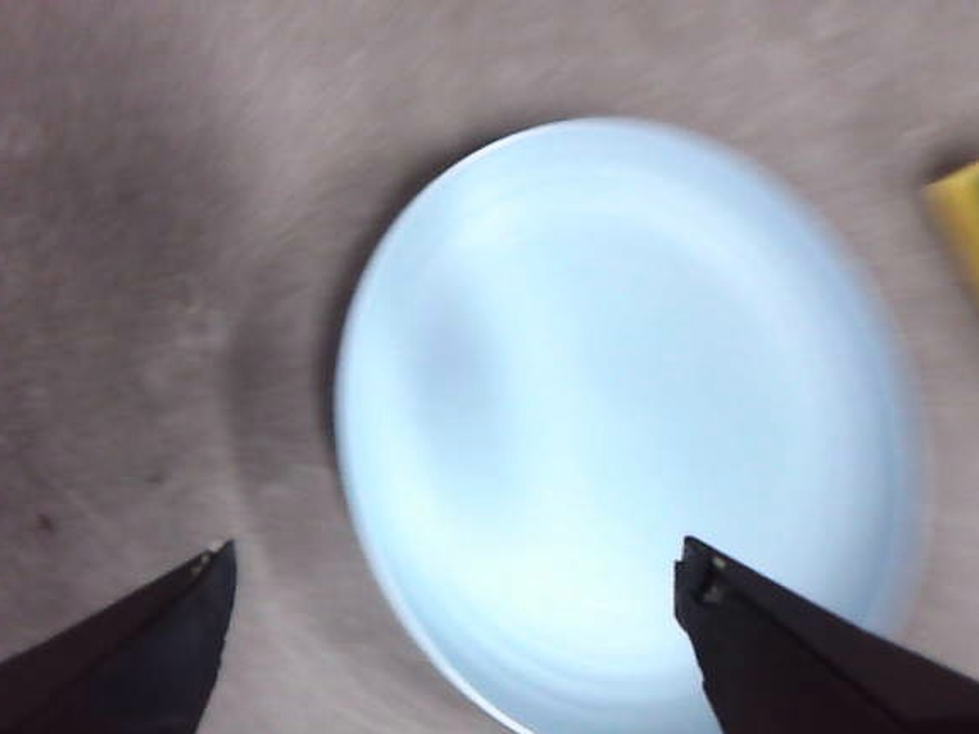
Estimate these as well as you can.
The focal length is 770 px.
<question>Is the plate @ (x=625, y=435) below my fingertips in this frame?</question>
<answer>No.</answer>
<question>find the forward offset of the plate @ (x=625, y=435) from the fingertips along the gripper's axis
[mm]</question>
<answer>137 millimeters.</answer>
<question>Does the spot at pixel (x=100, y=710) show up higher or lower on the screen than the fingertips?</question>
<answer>Lower.</answer>
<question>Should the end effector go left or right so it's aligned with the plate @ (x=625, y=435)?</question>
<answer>Right.</answer>
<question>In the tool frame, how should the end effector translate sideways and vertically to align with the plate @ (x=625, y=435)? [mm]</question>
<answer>Right 59 millimeters and down 32 millimeters.</answer>
